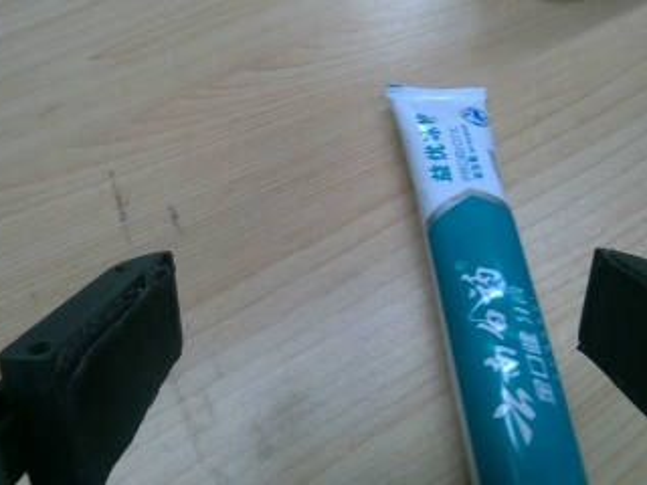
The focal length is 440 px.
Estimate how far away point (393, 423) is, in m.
0.148
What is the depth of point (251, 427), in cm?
15.0
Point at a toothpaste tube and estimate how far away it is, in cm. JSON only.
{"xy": [514, 411], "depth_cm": 12.3}
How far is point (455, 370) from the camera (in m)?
0.139
